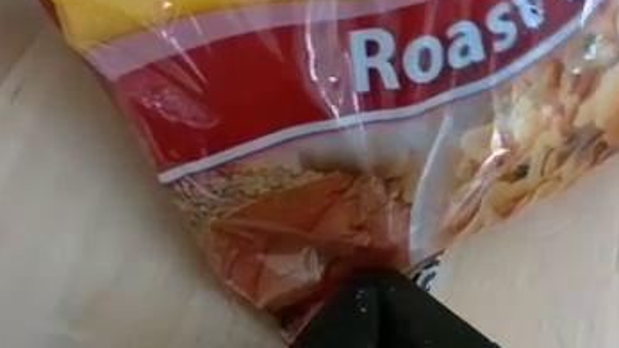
Who is nearer to the camera, the spot at pixel <544, 345> or the yellow-and-red packet at <453, 61>? yellow-and-red packet at <453, 61>
i need the depth for the spot at pixel <450, 68>
I need it in meters. Just the number. 0.090
How distant is the yellow-and-red packet at <453, 61> from the spot at pixel <400, 118>? I need it in meters. Just the number. 0.012
Please tell me the depth of the spot at pixel <104, 336> as seen from the camera. I need it in meters. Just the number. 0.096
Work out how far the spot at pixel <86, 232> is from the camera's viewpoint. I need it in meters. Just the number. 0.100
